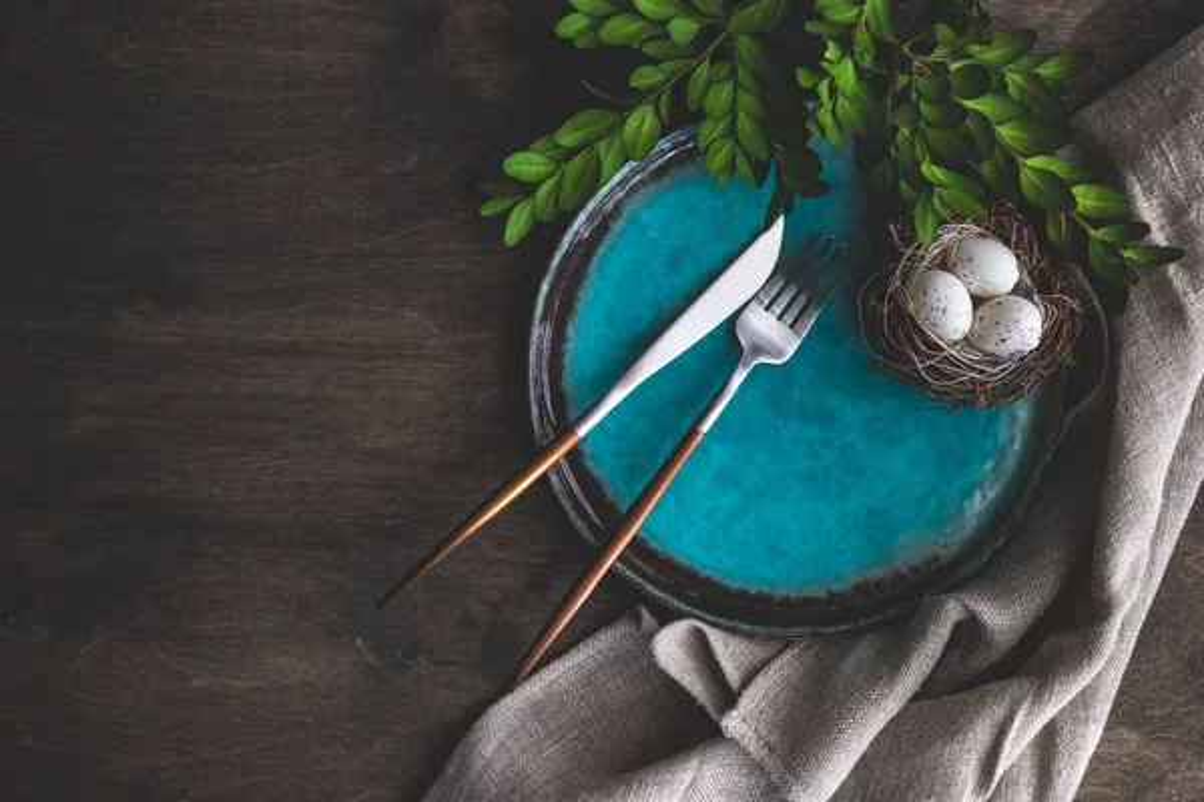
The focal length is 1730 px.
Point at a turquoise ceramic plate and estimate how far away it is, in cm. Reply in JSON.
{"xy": [785, 442], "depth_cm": 73.7}
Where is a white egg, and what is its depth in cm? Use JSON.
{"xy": [1006, 327], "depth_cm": 66.7}
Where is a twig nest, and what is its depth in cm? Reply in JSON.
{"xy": [972, 311], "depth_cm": 67.8}
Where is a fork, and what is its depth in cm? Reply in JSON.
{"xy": [759, 345], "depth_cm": 72.1}
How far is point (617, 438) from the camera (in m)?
0.737
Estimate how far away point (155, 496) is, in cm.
75.5
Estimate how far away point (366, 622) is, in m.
0.752
